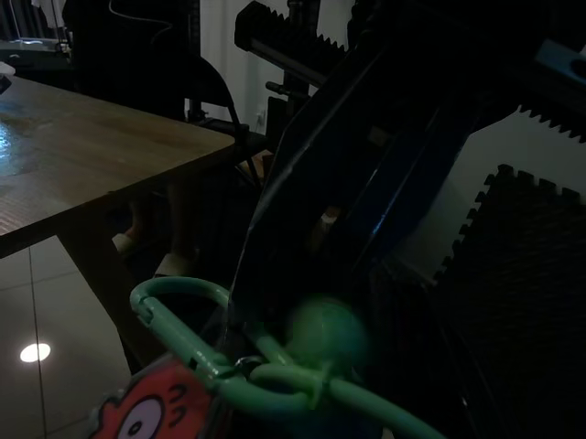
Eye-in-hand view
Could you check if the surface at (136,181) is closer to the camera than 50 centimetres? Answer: yes
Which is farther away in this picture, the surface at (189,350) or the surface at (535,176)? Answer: the surface at (535,176)
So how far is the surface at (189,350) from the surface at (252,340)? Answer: approx. 1.2 centimetres
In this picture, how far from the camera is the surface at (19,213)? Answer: approx. 27.2 centimetres
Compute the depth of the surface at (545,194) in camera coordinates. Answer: approx. 78.1 centimetres
